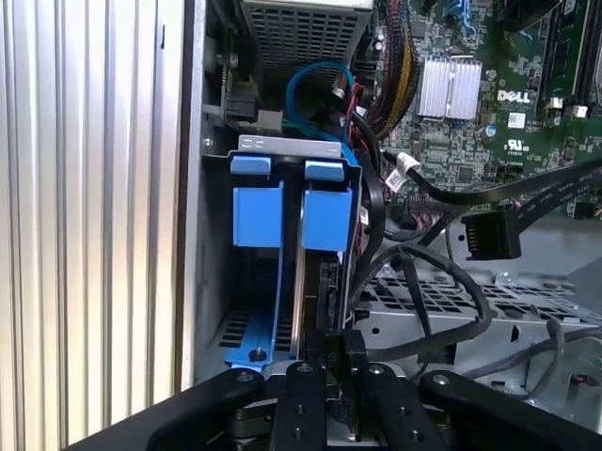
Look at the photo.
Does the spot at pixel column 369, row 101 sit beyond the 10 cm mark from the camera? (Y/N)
Y
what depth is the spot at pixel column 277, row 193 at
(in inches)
~6.3 in
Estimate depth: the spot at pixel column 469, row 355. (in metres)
~0.236 m
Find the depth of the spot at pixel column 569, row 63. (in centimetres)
~26.4 cm
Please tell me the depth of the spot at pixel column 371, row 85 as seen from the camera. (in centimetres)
~26.5 cm
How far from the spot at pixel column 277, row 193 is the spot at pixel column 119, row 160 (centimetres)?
~21.0 cm
